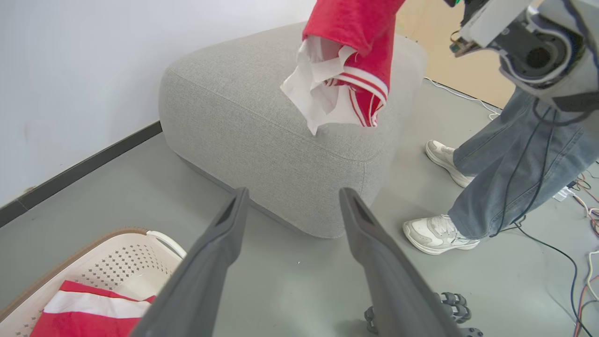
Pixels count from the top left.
person in frame = yes
